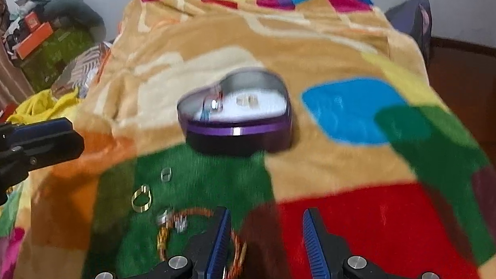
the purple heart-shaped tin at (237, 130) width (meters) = 0.09
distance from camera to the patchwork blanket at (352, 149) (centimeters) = 19
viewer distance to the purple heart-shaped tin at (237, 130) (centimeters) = 18
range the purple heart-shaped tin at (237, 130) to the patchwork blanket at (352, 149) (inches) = 3
